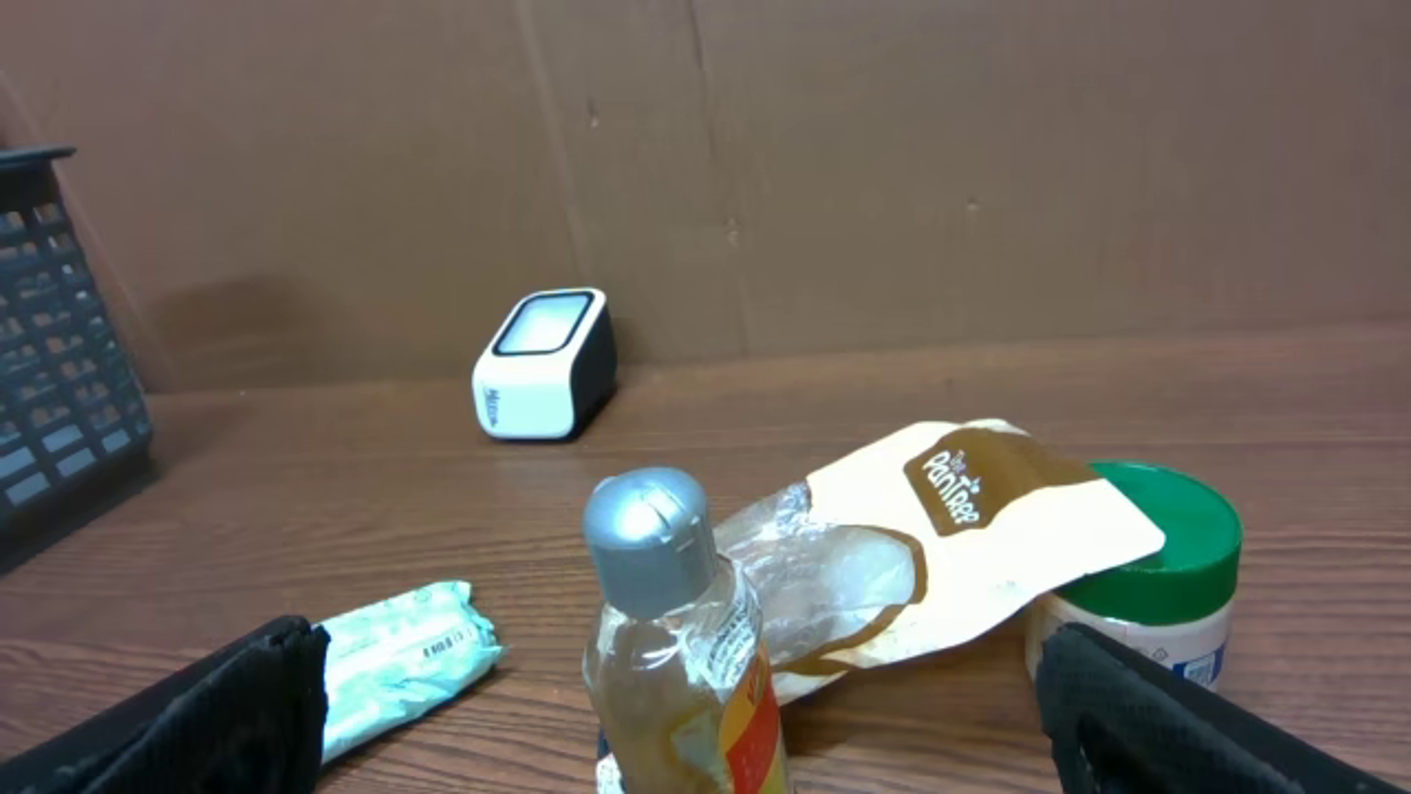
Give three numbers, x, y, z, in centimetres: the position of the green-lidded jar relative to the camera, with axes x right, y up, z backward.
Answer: (14.6, -5.4, -23.1)
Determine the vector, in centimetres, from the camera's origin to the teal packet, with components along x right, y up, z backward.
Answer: (-14.0, -12.5, -34.3)
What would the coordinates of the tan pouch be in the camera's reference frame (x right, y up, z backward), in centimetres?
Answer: (10.4, -5.3, -27.5)
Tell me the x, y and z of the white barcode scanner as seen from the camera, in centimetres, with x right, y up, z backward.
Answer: (-12.0, 2.4, -55.3)
